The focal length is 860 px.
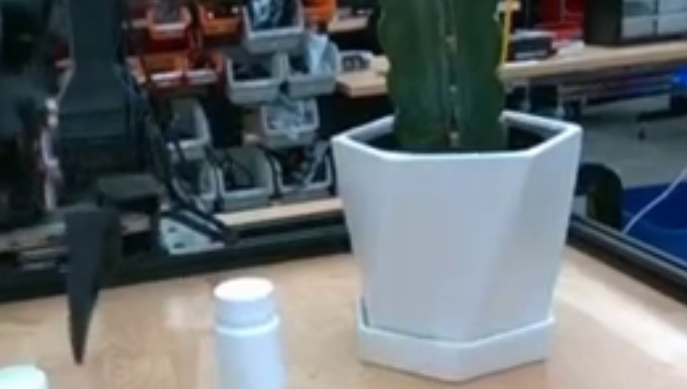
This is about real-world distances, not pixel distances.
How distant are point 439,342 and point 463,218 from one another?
0.079 metres

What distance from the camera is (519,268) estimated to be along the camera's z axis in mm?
518

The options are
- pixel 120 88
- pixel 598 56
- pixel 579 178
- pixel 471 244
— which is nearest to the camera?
pixel 471 244

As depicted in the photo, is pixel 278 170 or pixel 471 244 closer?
pixel 471 244

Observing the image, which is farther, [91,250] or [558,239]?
[558,239]

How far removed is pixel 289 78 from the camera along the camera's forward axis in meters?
2.415

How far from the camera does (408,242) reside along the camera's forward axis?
509 mm

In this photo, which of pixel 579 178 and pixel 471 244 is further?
pixel 579 178

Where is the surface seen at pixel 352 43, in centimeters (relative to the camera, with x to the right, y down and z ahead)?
(1.5, -45.7, 274.7)

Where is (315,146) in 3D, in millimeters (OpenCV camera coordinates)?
(-88, -132, 2493)

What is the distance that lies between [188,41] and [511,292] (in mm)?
2015

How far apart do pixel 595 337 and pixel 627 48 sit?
226.0cm

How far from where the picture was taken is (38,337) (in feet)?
2.025

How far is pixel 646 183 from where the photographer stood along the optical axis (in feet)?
11.218

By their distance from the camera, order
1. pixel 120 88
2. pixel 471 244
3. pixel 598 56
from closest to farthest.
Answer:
1. pixel 471 244
2. pixel 120 88
3. pixel 598 56

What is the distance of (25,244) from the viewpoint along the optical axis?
0.432 metres

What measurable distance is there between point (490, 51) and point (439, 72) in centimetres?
3.0

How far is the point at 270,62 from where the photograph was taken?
2.424 metres

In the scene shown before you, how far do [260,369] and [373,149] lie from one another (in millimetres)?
142

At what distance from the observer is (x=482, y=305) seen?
0.516 meters

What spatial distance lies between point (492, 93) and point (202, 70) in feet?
6.516

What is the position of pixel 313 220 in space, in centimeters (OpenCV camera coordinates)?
(-3.1, 2.5, 81.3)

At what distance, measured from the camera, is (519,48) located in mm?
2857
